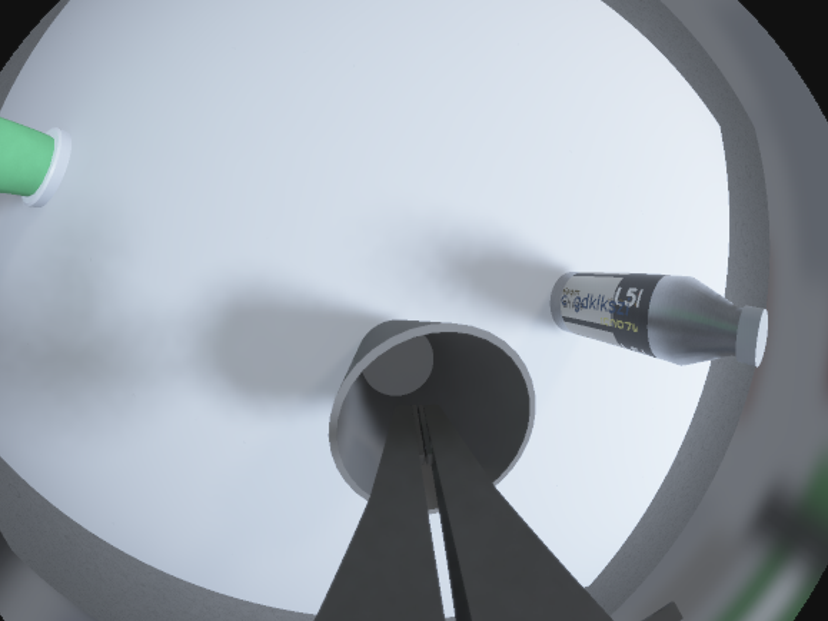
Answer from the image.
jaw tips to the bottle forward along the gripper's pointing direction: 14 mm
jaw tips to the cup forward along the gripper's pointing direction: 92 mm
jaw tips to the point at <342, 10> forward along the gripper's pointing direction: 147 mm
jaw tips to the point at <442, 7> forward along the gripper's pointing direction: 162 mm
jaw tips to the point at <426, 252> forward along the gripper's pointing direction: 116 mm
